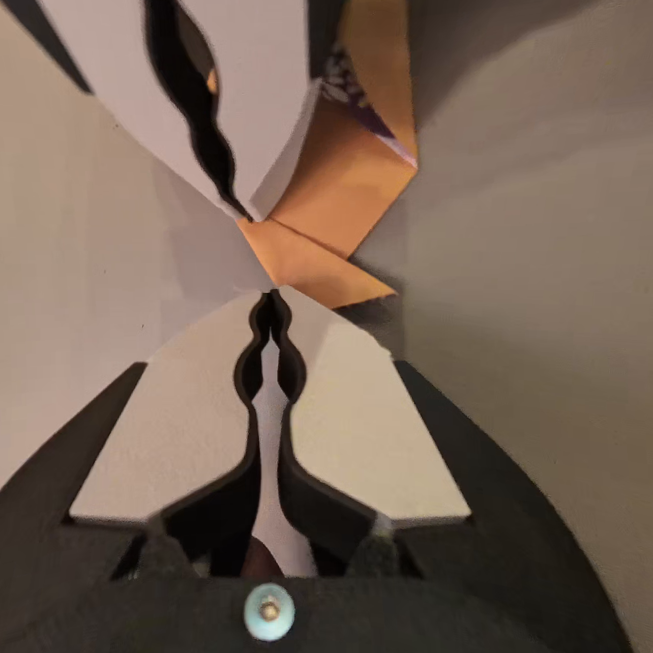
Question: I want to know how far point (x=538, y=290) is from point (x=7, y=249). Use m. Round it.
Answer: roughly 0.22 m

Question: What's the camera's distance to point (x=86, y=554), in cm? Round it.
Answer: roughly 5 cm

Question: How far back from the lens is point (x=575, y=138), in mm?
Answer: roughly 120 mm

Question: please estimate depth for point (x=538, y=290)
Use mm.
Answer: roughly 124 mm

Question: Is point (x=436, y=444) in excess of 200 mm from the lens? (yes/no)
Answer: no

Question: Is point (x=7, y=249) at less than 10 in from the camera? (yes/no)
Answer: yes

